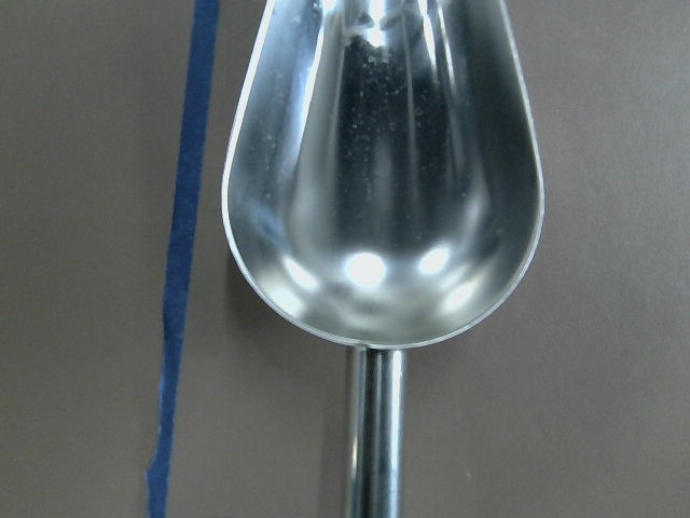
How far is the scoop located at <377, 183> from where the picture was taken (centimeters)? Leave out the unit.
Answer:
17.9
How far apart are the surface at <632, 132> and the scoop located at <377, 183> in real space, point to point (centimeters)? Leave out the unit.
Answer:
10.3
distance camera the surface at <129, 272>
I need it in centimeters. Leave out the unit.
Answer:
19.5
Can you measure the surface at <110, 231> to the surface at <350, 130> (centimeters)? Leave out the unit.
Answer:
10.1
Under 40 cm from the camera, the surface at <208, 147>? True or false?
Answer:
true
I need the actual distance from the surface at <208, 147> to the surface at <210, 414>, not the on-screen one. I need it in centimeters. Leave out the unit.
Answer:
10.5
